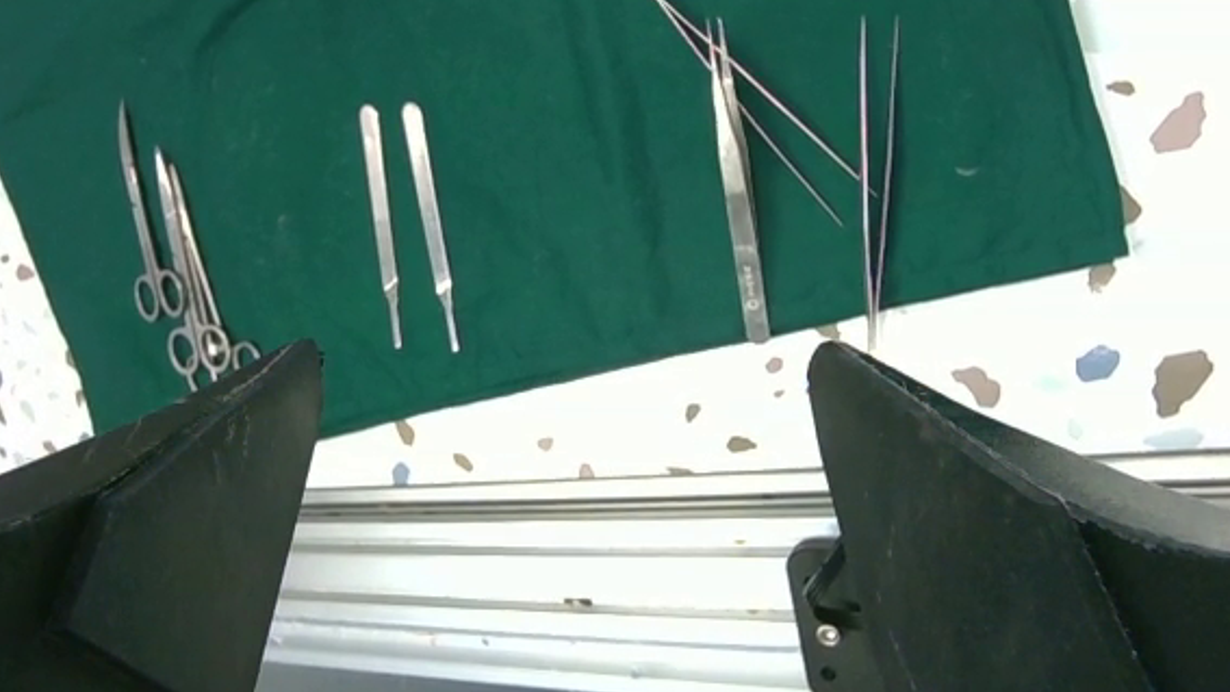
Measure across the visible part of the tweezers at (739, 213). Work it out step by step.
True size ≈ 13.2 cm
Edge pixels: (716, 25), (756, 341)
Apparent size = sqrt((756 - 716)^2 + (341 - 25)^2) = 319 px
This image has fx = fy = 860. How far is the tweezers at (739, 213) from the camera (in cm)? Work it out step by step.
Distance = focal length * true size / apparent size = 860 * 13.2 / 319 = 35.6 cm
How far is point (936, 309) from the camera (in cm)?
32.8
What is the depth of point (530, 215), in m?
0.398
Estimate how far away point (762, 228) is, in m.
0.351
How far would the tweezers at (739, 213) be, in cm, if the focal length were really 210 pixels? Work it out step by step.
Distance = focal length * true size / apparent size = 210 * 13.2 / 319 = 8.7 cm
